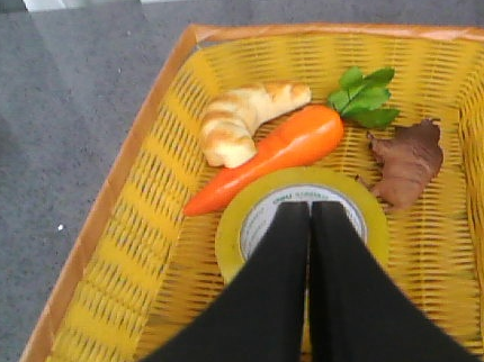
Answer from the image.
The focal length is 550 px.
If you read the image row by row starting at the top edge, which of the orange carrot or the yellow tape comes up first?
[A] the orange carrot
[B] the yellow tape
[A]
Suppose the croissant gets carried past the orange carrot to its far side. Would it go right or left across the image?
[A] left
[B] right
[B]
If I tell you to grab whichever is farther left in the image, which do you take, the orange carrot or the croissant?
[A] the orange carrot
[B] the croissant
[B]
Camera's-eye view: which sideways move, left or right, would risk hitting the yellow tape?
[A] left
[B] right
[A]
